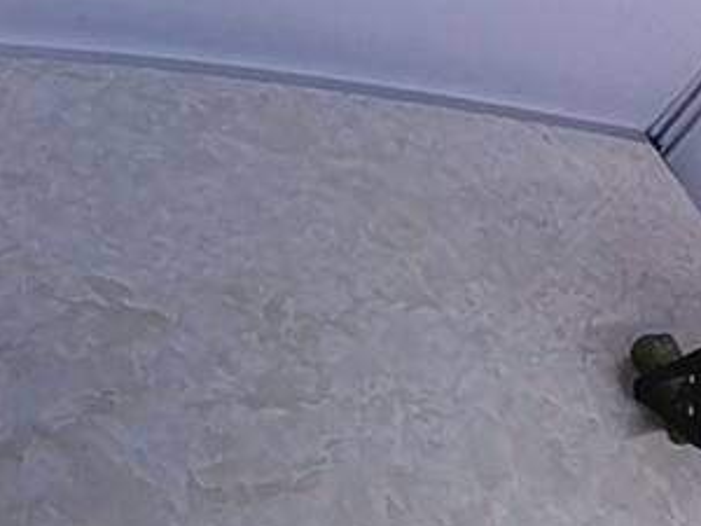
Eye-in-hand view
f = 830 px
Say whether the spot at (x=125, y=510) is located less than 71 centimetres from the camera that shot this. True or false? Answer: True
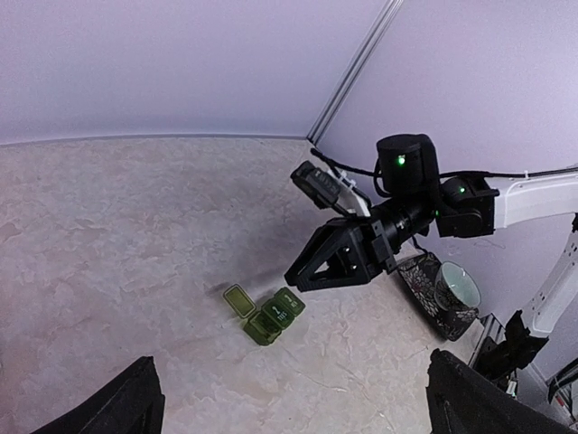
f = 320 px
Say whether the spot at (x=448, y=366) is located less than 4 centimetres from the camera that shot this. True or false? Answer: False
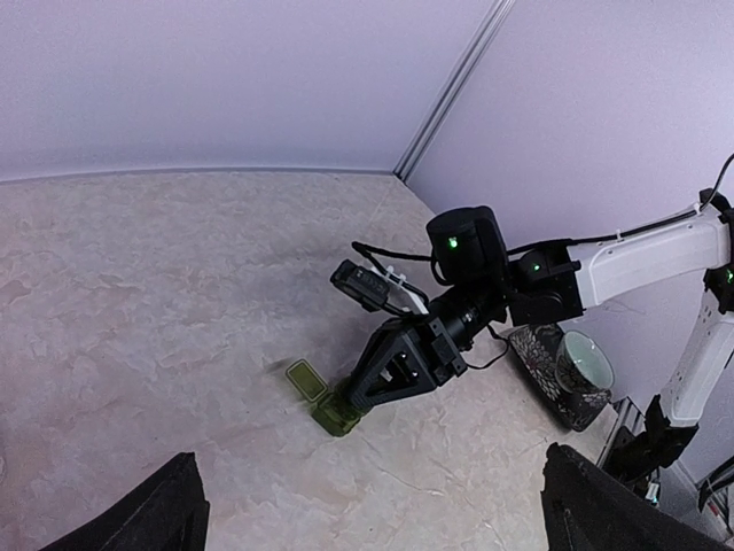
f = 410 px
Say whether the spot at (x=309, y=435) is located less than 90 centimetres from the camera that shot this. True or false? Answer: True
